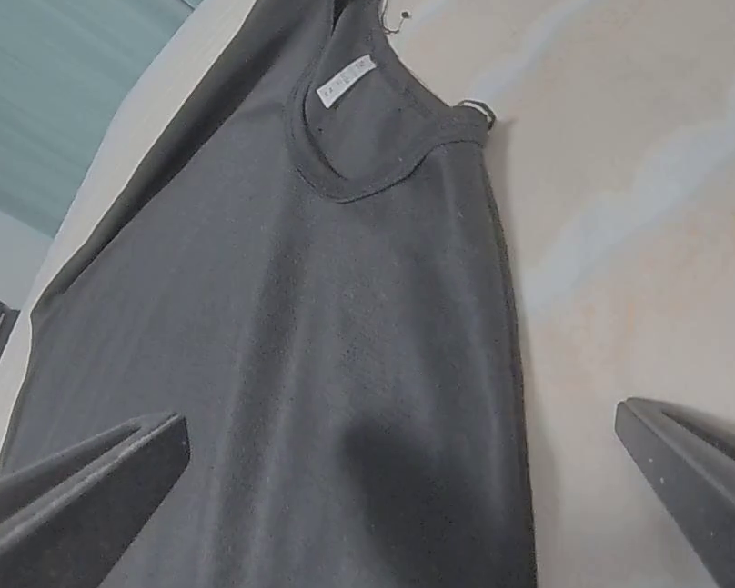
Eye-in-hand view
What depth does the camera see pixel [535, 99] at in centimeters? 13
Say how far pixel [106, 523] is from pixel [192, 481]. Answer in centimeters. 11
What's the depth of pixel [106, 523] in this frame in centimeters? 7
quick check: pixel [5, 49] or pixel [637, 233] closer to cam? pixel [637, 233]
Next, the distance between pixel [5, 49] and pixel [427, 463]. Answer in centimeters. 227
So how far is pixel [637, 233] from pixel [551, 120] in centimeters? 5
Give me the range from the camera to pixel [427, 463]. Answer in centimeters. 10
